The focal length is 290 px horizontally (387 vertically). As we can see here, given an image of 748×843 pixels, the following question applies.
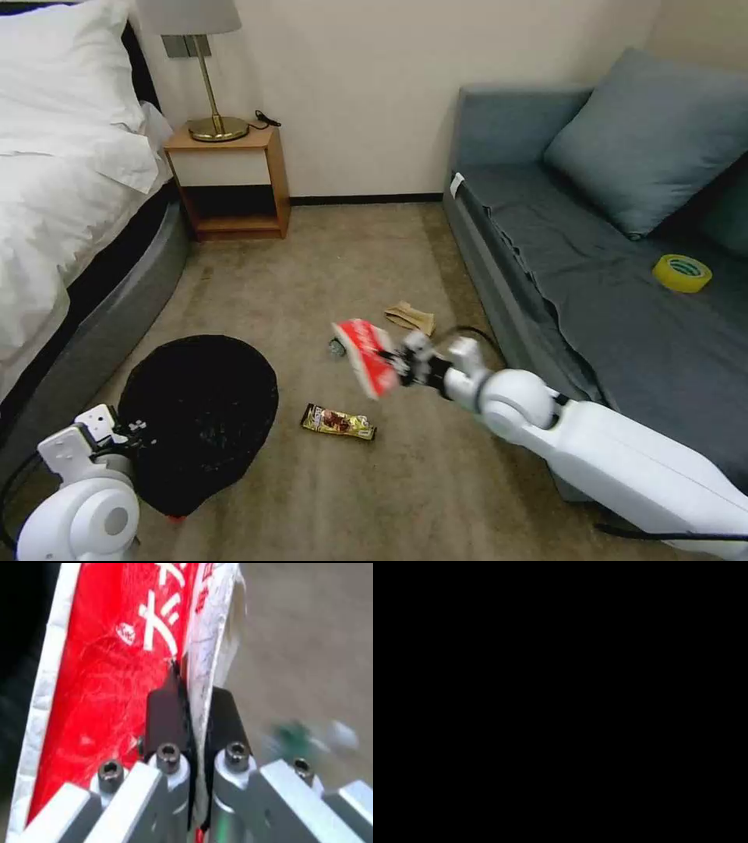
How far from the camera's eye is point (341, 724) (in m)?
0.630

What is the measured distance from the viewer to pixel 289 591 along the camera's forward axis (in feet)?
2.890

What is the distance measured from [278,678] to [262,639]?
0.112 metres

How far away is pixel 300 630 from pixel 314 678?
0.134 metres

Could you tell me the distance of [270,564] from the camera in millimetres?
966

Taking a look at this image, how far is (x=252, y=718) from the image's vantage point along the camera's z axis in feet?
2.092

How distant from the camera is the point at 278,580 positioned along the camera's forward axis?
91.2 cm

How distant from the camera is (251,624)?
2.630 ft

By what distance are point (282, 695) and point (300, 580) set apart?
391 millimetres

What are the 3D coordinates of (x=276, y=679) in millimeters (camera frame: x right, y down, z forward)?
(211, -43, 697)

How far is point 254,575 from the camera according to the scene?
0.935m

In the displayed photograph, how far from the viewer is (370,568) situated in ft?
3.086

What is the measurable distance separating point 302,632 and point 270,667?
144 millimetres

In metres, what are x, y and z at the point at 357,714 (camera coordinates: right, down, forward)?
(0.359, 0.016, 0.644)

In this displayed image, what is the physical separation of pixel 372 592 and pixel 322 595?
14.0 cm

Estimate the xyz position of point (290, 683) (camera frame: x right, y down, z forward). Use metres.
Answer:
(0.239, -0.035, 0.690)

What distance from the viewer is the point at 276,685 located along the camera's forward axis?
27.08 inches

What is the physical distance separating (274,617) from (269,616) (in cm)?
1.4
